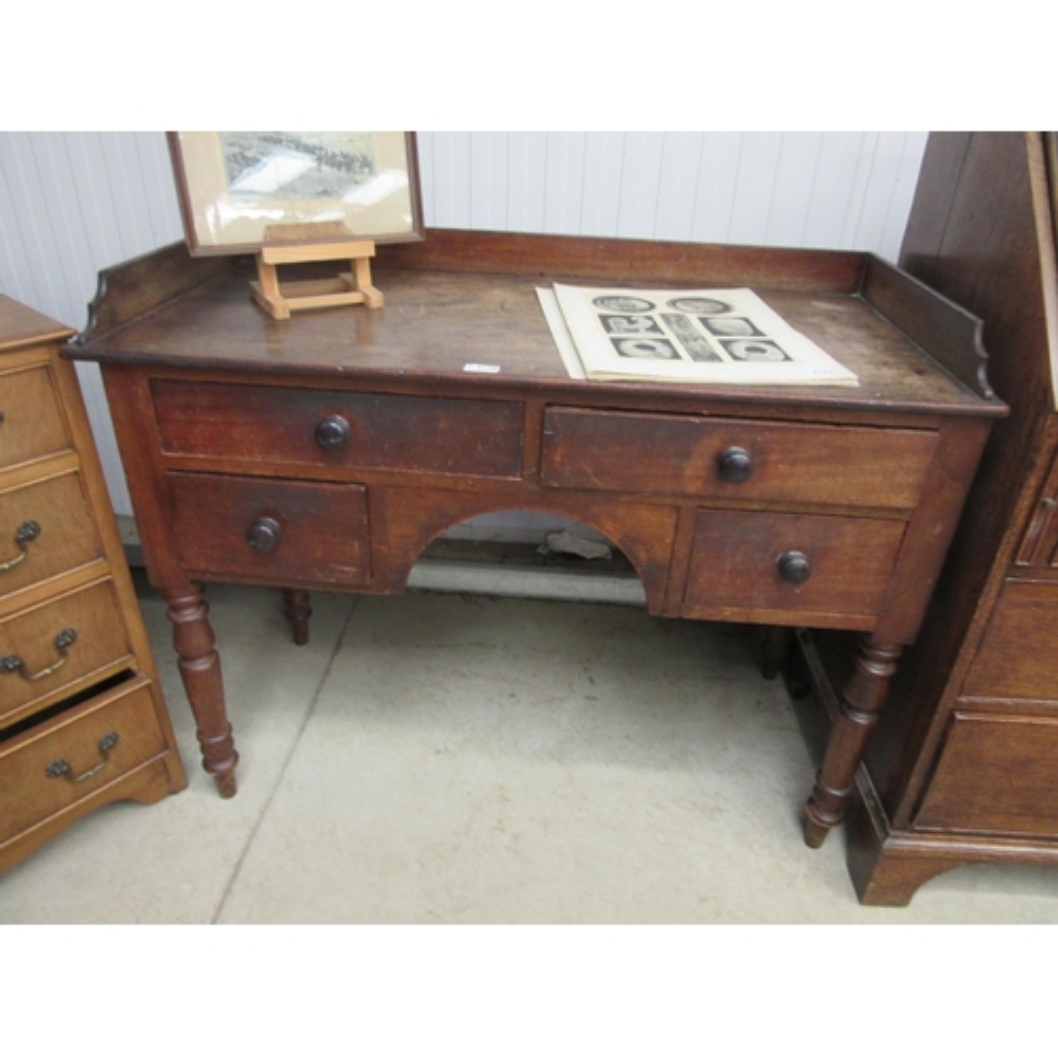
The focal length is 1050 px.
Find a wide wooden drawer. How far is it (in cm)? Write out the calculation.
Position in the image: (735, 460)
Edges: (544, 447), (925, 468)
Span in pixels = sqrt((925 - 544)^2 + (468 - 447)^2) = 382 px
True span: about 46.3 cm
Depth = focal length * true span / span in pixels = 1050 * 46.3 / 382 = 127.3 cm
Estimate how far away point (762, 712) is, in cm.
191.1
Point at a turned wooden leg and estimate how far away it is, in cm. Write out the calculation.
Position in the image: (849, 739)
Edges: (811, 845), (883, 646)
Span in pixels = sqrt((883 - 811)^2 + (845 - 646)^2) = 212 px
True span: about 30.2 cm
Depth = focal length * true span / span in pixels = 1050 * 30.2 / 212 = 149.6 cm
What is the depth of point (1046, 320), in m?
1.208
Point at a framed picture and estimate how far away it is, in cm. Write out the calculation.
Position in the image: (295, 185)
Edges: (176, 187), (417, 183)
Span in pixels = sqrt((417 - 176)^2 + (187 - 183)^2) = 241 px
True span: about 32.9 cm
Depth = focal length * true span / span in pixels = 1050 * 32.9 / 241 = 143.3 cm
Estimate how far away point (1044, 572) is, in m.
1.292
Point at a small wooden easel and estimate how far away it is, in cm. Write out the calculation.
Position in the image: (305, 252)
Edges: (259, 271), (369, 267)
Span in pixels = sqrt((369 - 259)^2 + (271 - 267)^2) = 110 px
True span: about 15.1 cm
Depth = focal length * true span / span in pixels = 1050 * 15.1 / 110 = 144.1 cm
